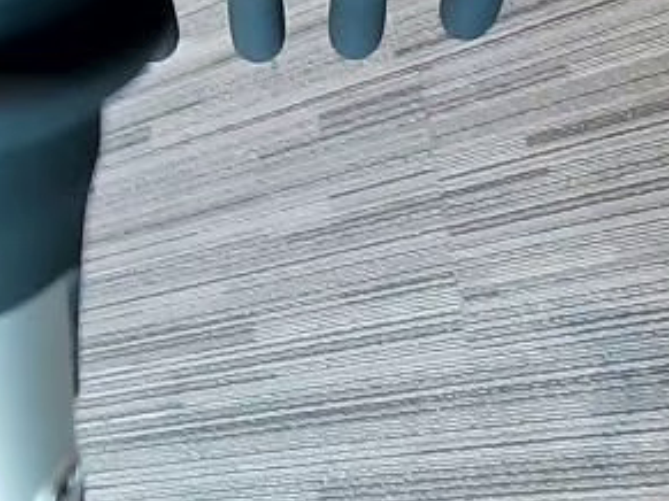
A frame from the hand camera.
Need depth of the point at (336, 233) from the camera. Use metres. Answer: It's 0.719 metres away.
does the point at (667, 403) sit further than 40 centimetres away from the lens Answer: yes
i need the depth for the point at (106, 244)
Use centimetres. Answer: Approximately 81.6 centimetres.
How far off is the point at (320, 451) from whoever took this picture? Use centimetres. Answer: 69.0 centimetres or so.
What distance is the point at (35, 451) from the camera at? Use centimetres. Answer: I'd estimate 6.4 centimetres.
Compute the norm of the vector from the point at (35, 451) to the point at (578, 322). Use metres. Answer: Around 0.612 metres.
